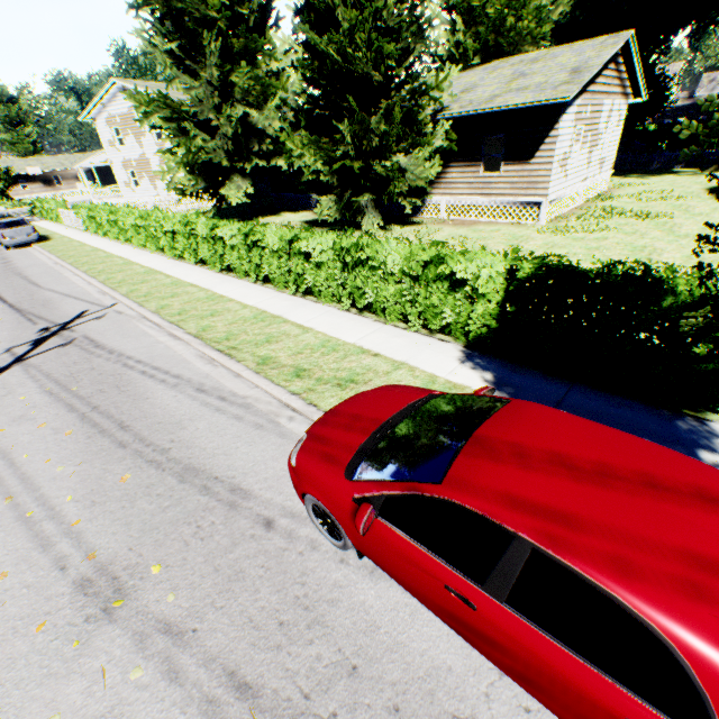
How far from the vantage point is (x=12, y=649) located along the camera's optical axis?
10.9ft

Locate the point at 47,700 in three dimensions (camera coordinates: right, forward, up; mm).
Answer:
(-2595, 2992, -2838)

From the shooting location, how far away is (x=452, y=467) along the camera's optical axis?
2771 mm

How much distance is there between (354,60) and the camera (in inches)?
523

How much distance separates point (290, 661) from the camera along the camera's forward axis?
10.1ft

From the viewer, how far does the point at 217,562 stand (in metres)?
3.89

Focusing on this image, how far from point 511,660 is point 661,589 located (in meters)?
1.09

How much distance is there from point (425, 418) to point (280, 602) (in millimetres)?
2281

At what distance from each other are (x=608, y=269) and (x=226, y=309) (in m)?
8.81

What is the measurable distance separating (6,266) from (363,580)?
24065 mm

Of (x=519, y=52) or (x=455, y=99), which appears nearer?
(x=455, y=99)

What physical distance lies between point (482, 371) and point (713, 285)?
11.8ft

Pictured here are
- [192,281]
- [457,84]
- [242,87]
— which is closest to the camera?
[192,281]

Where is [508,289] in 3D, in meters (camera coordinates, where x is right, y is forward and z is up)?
(2.76, 6.66, 1.30)

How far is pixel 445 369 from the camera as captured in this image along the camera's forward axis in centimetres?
654

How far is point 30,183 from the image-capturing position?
6216 centimetres

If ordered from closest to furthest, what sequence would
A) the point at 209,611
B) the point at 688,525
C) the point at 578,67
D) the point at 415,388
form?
the point at 688,525 < the point at 209,611 < the point at 415,388 < the point at 578,67

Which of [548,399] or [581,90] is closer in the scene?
[548,399]

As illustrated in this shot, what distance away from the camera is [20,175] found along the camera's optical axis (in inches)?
2402

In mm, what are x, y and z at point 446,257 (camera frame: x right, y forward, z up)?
(1638, 6762, 1912)

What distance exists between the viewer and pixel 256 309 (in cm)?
984

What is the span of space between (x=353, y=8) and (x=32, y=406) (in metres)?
17.1
